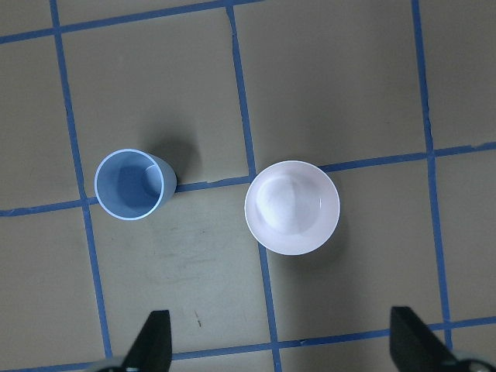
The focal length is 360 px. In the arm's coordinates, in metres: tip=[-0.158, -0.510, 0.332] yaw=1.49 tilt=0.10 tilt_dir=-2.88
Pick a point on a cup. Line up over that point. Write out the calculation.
Cup: pixel (135, 181)
Going straight down, the gripper lands at: (269, 225)
Offset right in the picture ≈ -0.182 m
Offset up in the picture ≈ 0.064 m
Picture right, in the arm's axes = (cos(yaw), sin(yaw)) = (cos(1.49), sin(1.49)) = (0.081, 0.997)
Picture up, in the arm's axes = (-sin(yaw), cos(yaw)) = (-0.997, 0.081)
Move = offset right · picture right + offset up · picture up = -0.182 · (0.081, 0.997) + 0.064 · (-0.997, 0.081) = (-0.079, -0.176) m
Goal = tip + move = (-0.158, -0.510) + (-0.079, -0.176) = (-0.237, -0.686) m
Distance to move = √((-0.079)² + (-0.176)²) = 0.193 m
Lined up before moving (within 0.02 m)? 0.193 ≥ 0.02, so no
